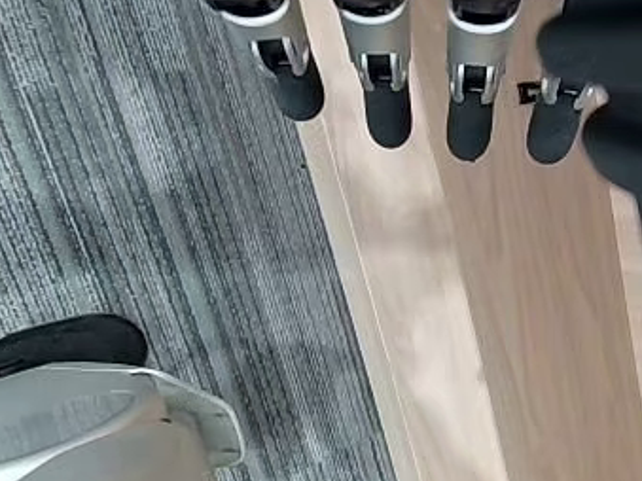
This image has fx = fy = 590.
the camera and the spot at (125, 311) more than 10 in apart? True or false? True.
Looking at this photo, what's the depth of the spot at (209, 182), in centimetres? Roughly 58.5 cm.
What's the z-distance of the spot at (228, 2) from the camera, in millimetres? Roughly 131 mm.
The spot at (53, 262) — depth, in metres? Roughly 0.540 m.
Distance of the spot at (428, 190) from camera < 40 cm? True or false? False.
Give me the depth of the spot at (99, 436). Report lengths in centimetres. Roughly 21.7 cm.
